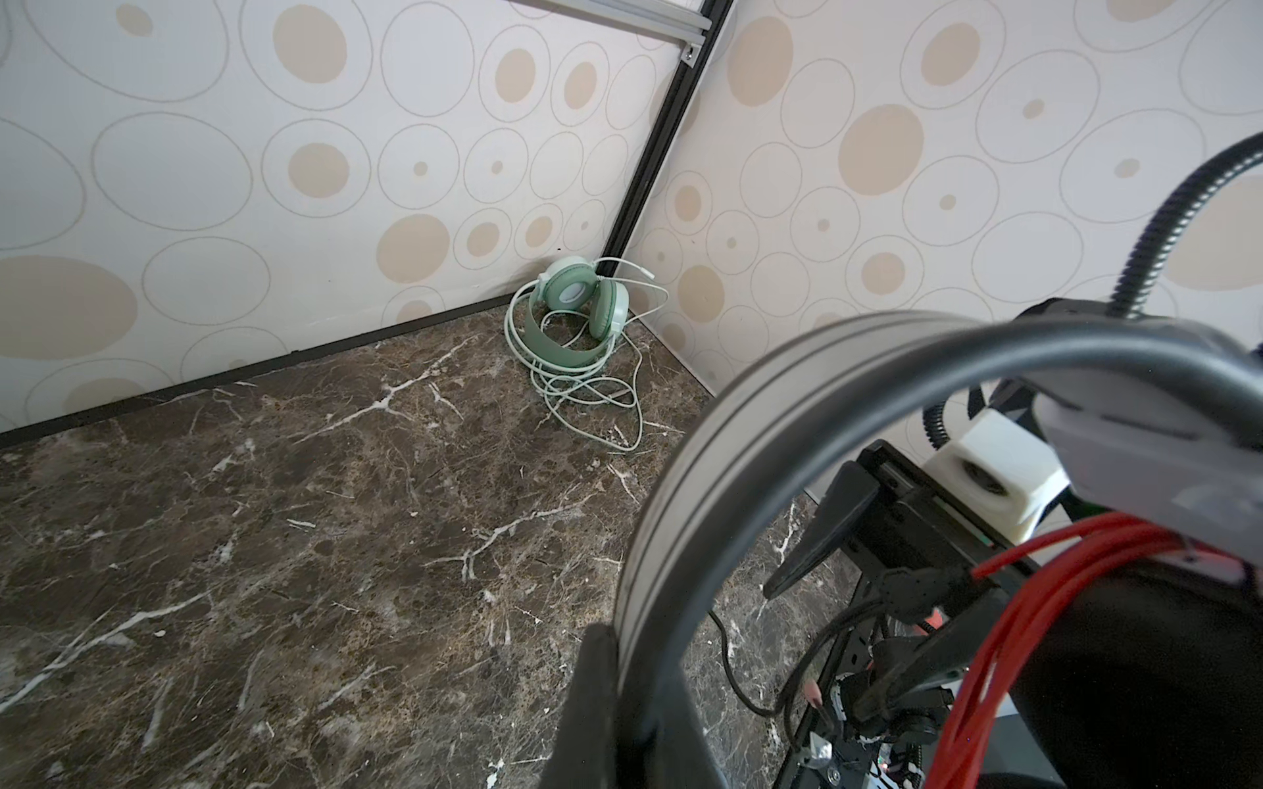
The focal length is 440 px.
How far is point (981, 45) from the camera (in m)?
0.520
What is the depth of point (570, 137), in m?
0.670
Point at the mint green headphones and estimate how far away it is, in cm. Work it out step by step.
Pixel: (572, 286)
Endpoints: (533, 290), (612, 342)
Apparent size = √((612 - 533)² + (342 - 290)²) = 95 px
True size ≈ 16.0 cm
Depth = focal length × true size / apparent size = 440 × 16.0 / 95 = 74.1 cm
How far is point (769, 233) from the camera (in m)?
0.743
